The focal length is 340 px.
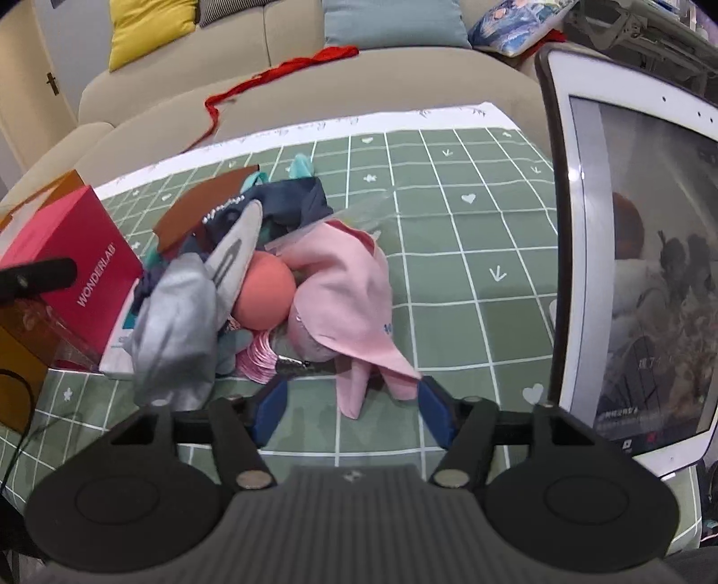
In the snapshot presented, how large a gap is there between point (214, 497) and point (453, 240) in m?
0.246

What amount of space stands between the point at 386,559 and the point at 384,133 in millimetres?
445

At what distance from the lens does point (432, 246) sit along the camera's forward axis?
0.256 metres

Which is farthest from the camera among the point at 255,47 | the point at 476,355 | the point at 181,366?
the point at 255,47

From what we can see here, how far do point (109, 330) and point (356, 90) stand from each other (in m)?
0.558

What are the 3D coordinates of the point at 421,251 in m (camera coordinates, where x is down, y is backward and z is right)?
(-0.040, -0.254, 0.052)

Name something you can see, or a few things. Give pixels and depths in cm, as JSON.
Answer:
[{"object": "pink garment", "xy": [346, 288], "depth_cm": 17.3}, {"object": "green checked cloth", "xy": [449, 270], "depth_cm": 23.9}, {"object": "white tablet", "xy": [637, 279], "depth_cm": 9.7}, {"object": "coral ball", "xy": [265, 292], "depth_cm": 19.8}]

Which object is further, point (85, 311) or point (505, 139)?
point (505, 139)

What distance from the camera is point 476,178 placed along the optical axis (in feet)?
1.014

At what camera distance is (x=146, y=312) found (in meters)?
0.177

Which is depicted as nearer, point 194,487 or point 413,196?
point 194,487

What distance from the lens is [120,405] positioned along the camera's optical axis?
7.99 inches

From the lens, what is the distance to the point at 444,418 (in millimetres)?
100

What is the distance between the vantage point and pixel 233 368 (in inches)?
8.21

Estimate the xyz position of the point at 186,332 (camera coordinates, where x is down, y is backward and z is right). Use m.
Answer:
(0.016, -0.170, -0.093)

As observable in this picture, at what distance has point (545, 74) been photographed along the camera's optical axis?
0.091 m

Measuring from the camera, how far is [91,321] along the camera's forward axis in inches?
8.20

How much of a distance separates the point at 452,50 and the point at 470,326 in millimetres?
881
